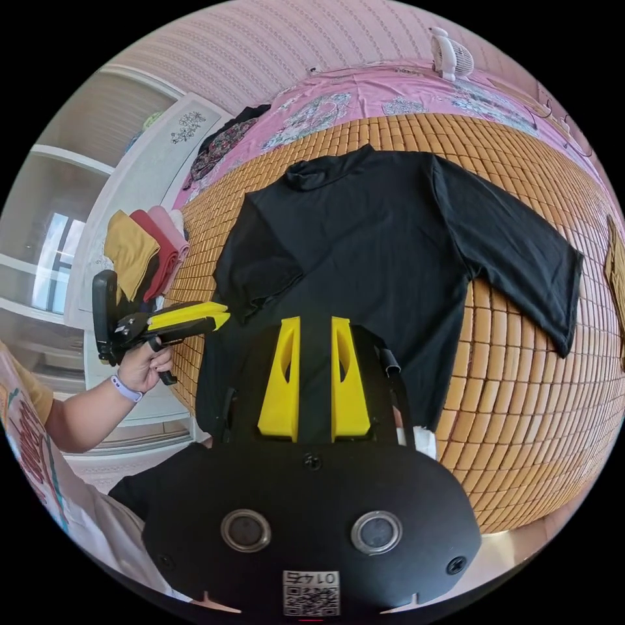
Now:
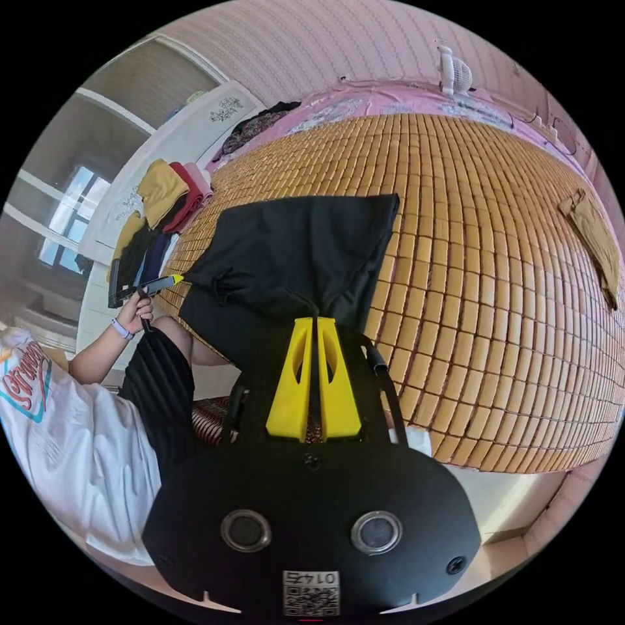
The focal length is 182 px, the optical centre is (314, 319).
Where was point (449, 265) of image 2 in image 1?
[516, 395]
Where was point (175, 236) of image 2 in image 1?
[160, 298]
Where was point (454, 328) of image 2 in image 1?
[505, 455]
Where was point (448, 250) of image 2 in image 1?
[518, 377]
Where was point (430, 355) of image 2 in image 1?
[480, 478]
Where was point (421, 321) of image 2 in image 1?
[479, 456]
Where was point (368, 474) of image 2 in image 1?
on the gripper
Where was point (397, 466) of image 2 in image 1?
on the gripper
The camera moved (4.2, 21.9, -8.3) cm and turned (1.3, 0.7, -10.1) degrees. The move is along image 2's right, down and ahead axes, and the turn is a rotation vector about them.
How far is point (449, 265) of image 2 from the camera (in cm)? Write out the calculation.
In image 1: (516, 395)
Lens distortion: too large to triangulate
Depth by eye ≈ 20.9 cm
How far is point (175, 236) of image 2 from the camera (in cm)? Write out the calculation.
In image 1: (160, 298)
Lens distortion: too large to triangulate
Depth by eye ≈ 67.1 cm
